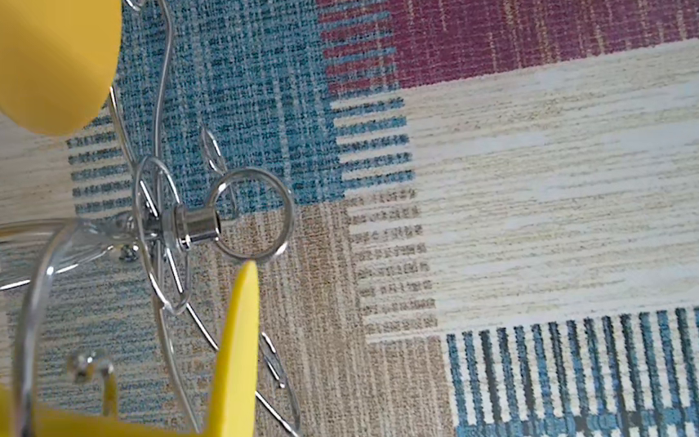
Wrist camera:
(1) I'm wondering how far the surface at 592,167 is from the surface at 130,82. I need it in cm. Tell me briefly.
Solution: Going straight from the surface at 130,82 to the surface at 592,167 covers 40.8 cm.
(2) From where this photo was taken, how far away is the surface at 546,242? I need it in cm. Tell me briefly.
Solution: The surface at 546,242 sits 52.3 cm from the camera.
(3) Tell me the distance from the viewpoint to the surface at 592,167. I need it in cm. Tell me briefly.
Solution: In camera coordinates, the surface at 592,167 has a depth of 52.6 cm.
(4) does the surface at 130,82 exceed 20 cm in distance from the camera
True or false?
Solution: True.
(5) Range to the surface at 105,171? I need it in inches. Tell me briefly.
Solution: Relative to the camera, the surface at 105,171 sits at a depth of 18.9 in.
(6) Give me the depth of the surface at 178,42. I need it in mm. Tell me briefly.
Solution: The surface at 178,42 appears at a camera distance of 486 mm.
